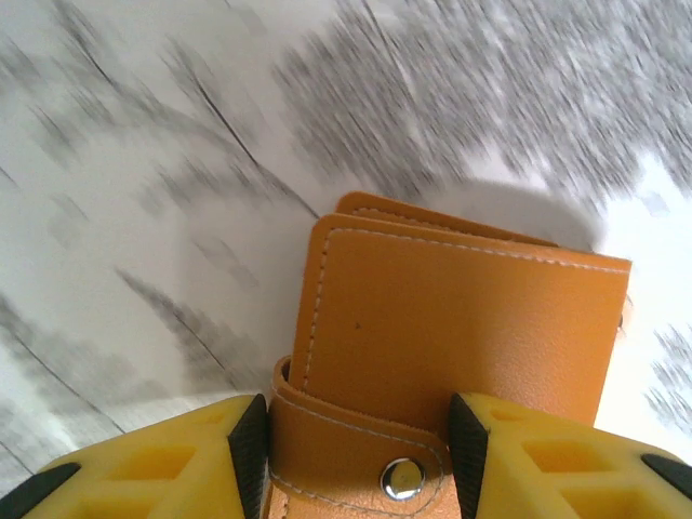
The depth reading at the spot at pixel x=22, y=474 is 10.1 cm.
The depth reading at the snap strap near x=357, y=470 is 8.4 cm.
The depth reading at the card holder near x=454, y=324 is 8.7 cm.
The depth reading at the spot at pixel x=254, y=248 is 10.1 cm.
